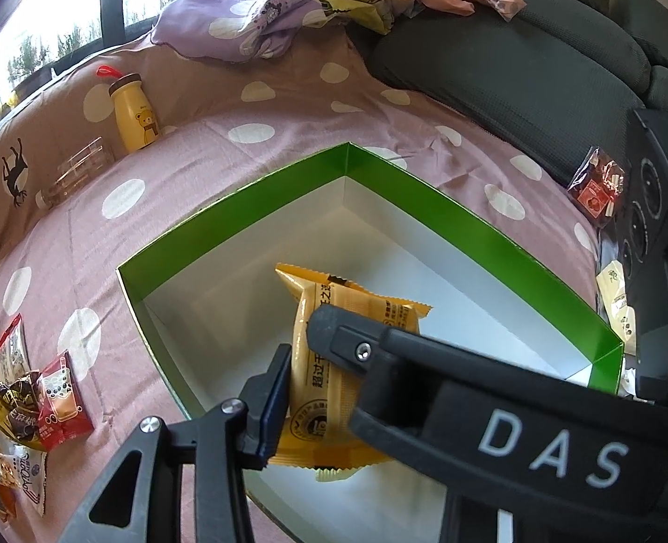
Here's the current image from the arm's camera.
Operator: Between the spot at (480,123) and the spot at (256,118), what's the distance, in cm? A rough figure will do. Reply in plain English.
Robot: A straight line from the spot at (480,123) to the spot at (256,118) would be 43 centimetres long.
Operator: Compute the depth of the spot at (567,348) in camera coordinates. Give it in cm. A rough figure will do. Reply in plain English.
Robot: The spot at (567,348) lies at roughly 16 centimetres from the camera.
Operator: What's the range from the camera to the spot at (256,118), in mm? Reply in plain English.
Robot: Looking through the camera, the spot at (256,118) is about 395 millimetres away.
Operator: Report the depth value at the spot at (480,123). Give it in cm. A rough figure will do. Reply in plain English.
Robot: The depth of the spot at (480,123) is 47 centimetres.
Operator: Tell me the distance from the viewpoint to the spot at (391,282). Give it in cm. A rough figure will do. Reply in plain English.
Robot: The spot at (391,282) lies at roughly 22 centimetres from the camera.
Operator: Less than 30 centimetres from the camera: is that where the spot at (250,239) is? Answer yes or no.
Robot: yes
